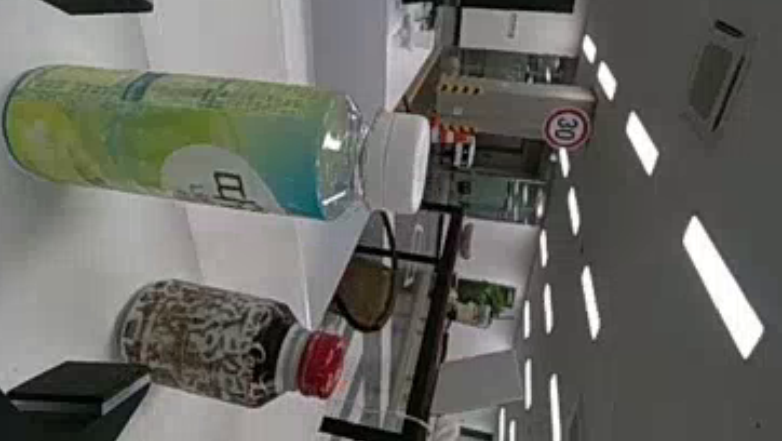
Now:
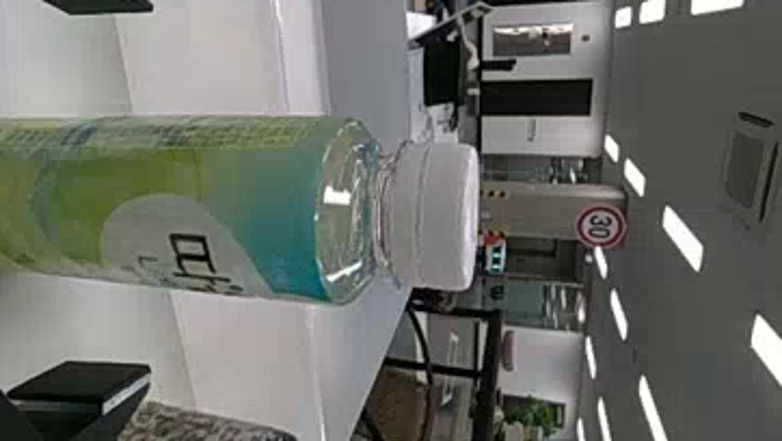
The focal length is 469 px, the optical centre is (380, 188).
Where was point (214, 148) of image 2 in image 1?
[243, 113]
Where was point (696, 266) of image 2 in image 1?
[649, 170]
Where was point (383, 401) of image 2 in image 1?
[353, 282]
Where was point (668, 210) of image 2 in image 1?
[633, 115]
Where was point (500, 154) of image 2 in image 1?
[478, 49]
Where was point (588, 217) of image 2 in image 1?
[556, 119]
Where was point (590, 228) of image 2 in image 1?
[557, 129]
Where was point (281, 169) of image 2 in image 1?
[293, 132]
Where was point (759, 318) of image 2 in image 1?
[694, 219]
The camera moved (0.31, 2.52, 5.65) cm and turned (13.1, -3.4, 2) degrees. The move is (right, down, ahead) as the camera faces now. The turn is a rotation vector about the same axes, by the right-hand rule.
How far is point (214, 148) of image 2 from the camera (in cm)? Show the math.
In image 1: (243, 113)
Lens distortion: small
Corrected for the turn = (243, 113) rotated by (-13.1, 3.4, -2) degrees = (273, 225)
Parallax in y = 225 − 148 = 77 px
Pixels from centre = 225 − 188 = 37 px
Depth = (focal length × move down − pixels from centre × move ahead) / parallax = (469 × 2.52 − 37 × 5.65) / 77 = (1181.88 − 209.05) / 77 = 972.83 / 77 = 12.6 cm
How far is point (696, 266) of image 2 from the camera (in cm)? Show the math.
In image 1: (649, 170)
Lens distortion: small
Corrected for the turn = (649, 170) rotated by (-13.1, 3.4, -2) degrees = (693, 269)
Parallax in x = 693 − 696 = -3 px, too small to triangulate
Depth by eye ≈ 449.3 cm
